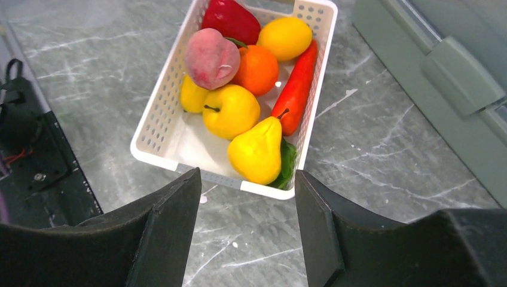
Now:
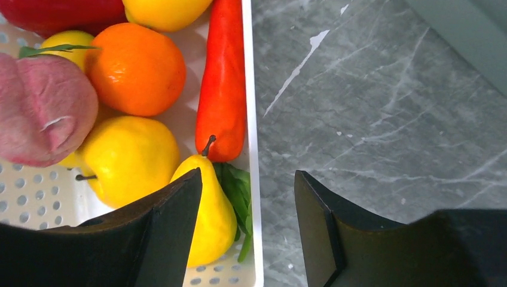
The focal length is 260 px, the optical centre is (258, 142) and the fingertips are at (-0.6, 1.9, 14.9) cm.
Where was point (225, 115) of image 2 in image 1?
[293, 105]
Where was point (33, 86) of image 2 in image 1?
[226, 48]
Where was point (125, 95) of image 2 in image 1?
[250, 74]
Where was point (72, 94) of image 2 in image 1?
[236, 59]
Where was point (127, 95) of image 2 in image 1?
[251, 74]
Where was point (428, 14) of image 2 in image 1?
[414, 97]
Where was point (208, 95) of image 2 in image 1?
[287, 93]
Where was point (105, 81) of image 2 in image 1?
[245, 63]
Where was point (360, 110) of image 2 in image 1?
[367, 136]
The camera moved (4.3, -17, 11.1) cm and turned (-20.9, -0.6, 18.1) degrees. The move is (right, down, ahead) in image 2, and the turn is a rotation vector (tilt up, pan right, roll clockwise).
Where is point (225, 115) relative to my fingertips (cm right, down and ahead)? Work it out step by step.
Same point in image 1: (293, 105)
Lens distortion: small
With the camera's turn undone = (293, 105) rotated by (20.9, 0.6, -18.1) degrees = (269, -12)
Shift in y = -12 - 115 = -127 px
Pixels from centre = -12 - 142 = -154 px
Depth = (focal length × move down - pixels from centre × move ahead) / shift = (260 × (-17) - (-154) × 11.1) / (-127) = (-4420 - (-1709.4)) / (-127) = -2710.6 / (-127) = 21.3 cm
Right of the camera = (x - centre x) × depth / focal length = (225 - 258) × 21.3 / 260 = -2.7 cm
Down from the camera = (y - centre y) × depth / focal length = (115 - 142) × 21.3 / 260 = -2.2 cm
Offset = (right, down, depth) - fingertips = (-2.7, -2.2, 21.3) - (-0.6, 1.9, 14.9) = (-2.1, -4.1, 6.4) cm
Between the fingers? no
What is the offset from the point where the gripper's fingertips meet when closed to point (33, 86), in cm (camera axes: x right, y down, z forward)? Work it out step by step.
Same point in image 1: (226, 48)
Lens distortion: small
With the camera's turn undone = (226, 48) rotated by (20.9, 0.6, -18.1) degrees = (171, -60)
Shift in y = -60 - 86 = -146 px
Pixels from centre = -60 - 142 = -202 px
Depth = (focal length × move down - pixels from centre × move ahead) / shift = (260 × (-17) - (-202) × 11.1) / (-146) = (-4420 - (-2242.2)) / (-146) = -2177.8 / (-146) = 14.9 cm
Right of the camera ≈ -13.1 cm
Down from the camera ≈ -3.2 cm
Offset = (right, down, depth) - fingertips = (-13.1, -3.2, 14.9) - (-0.6, 1.9, 14.9) = (-12.5, -5.1, 0.0) cm
Between the fingers? no
